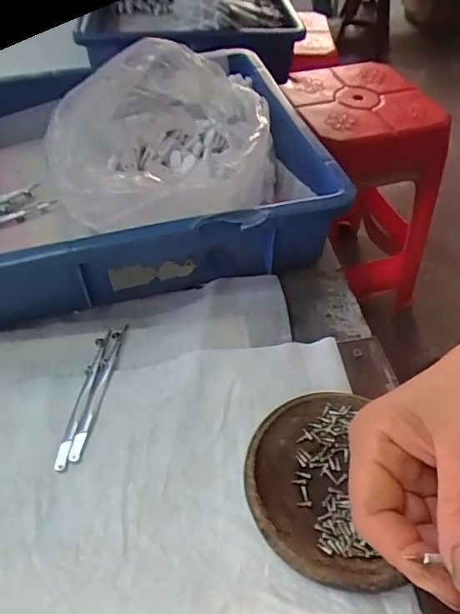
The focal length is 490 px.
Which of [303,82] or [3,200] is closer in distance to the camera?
[3,200]

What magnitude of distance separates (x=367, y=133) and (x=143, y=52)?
55.8cm

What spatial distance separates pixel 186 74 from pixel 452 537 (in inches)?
18.01

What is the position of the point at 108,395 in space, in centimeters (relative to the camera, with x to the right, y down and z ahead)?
(-8.4, 6.2, 34.3)

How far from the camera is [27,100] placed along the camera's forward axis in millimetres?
582

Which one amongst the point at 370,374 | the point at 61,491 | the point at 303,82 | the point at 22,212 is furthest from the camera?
the point at 303,82

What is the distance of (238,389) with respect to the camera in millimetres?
337

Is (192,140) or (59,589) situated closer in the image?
(59,589)

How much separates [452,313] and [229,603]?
117.8 cm

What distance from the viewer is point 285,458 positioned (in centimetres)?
30.6

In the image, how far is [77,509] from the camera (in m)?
0.292

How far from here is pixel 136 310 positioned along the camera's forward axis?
395mm

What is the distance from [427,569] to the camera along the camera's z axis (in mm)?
190

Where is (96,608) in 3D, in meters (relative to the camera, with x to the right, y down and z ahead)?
(-0.067, 0.151, 0.246)

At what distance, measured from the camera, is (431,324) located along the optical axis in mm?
1242

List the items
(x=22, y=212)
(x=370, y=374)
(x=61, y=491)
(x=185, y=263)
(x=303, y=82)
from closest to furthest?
(x=61, y=491) → (x=370, y=374) → (x=185, y=263) → (x=22, y=212) → (x=303, y=82)

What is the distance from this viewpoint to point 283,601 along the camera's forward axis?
0.251 metres

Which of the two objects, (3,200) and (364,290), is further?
(364,290)

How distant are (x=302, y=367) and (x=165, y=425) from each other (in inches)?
4.10

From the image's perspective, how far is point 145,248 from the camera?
35.8 cm

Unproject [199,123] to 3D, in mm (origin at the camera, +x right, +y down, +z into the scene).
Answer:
(-31, -188, 506)

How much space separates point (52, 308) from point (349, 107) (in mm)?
786

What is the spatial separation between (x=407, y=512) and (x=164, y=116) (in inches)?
17.32
